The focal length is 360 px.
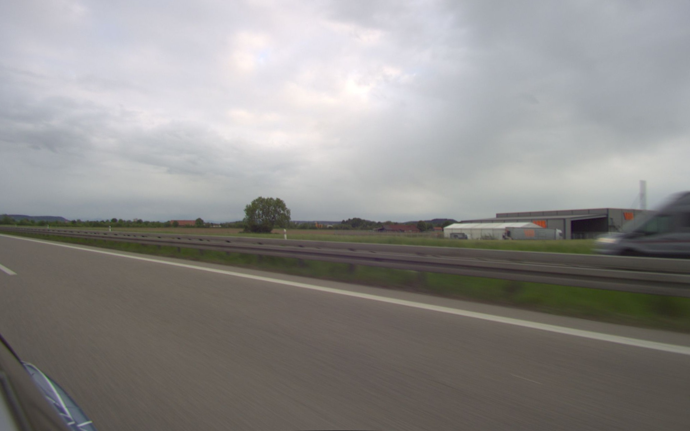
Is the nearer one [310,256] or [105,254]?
[310,256]

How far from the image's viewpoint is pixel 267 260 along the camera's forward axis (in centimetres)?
1185

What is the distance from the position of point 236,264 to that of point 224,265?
43 centimetres

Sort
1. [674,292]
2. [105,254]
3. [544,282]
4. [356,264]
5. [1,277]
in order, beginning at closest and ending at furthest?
[674,292], [544,282], [356,264], [1,277], [105,254]

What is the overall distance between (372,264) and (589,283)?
4231mm

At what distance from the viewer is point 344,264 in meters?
9.56

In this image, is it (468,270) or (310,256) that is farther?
(310,256)

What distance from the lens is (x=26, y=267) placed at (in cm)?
1178

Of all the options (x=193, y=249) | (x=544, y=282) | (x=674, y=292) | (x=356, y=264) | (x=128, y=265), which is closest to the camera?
(x=674, y=292)

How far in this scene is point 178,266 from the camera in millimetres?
11866

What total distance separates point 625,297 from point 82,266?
47.6ft

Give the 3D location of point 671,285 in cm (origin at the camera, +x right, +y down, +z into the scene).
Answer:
(473, 99, 511)

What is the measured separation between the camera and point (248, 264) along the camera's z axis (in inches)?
473

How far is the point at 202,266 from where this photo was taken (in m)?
12.0

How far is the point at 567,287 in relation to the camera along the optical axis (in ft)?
20.7

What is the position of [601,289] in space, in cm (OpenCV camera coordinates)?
(443, 124, 608)

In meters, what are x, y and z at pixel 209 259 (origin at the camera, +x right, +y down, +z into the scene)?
(-4.78, 1.62, 13.15)

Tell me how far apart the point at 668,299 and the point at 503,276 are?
2353 mm

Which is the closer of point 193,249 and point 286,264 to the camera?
point 286,264

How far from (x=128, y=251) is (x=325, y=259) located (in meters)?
12.9

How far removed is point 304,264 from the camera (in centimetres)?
1131

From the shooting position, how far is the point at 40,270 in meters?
11.1

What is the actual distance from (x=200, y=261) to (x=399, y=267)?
8415 mm
